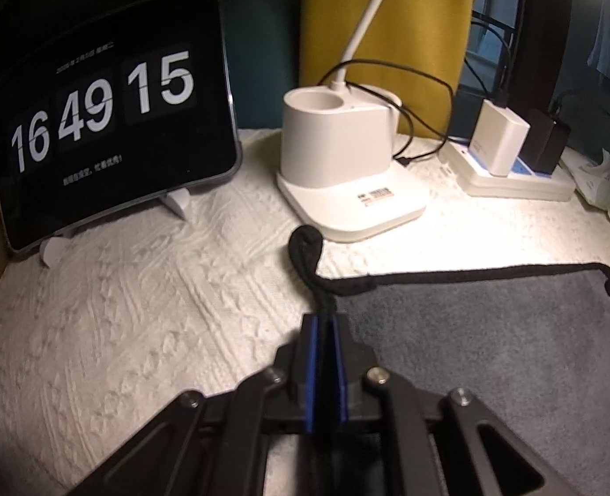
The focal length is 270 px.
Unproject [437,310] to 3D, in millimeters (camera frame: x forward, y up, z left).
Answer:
(128, -33, -70)

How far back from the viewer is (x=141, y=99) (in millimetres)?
157

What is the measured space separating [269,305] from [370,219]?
85mm

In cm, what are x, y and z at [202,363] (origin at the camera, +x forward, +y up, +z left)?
(11.7, -5.6, 5.1)

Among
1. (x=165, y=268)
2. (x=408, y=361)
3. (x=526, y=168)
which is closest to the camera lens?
(x=408, y=361)

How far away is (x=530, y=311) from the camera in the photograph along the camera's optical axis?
12.2 cm

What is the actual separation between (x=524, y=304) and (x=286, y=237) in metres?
0.161

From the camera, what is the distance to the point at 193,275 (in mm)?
151

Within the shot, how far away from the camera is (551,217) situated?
0.192 meters

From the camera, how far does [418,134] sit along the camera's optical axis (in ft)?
0.813

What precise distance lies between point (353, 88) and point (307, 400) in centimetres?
19.8

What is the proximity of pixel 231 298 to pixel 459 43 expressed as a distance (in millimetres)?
264

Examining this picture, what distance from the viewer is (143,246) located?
0.544ft

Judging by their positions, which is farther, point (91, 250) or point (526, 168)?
point (526, 168)

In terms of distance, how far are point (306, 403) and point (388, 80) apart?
24.4cm

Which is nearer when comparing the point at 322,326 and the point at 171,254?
the point at 322,326

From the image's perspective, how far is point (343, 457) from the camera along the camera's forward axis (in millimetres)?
79

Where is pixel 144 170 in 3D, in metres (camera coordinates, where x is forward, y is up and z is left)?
(0.176, 0.060, 0.124)

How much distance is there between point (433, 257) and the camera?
6.33 inches

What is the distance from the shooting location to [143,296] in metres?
0.141

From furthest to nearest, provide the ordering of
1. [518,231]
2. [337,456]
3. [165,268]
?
[518,231] > [165,268] > [337,456]

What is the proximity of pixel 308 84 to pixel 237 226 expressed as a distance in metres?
0.153

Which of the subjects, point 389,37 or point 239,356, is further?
point 389,37
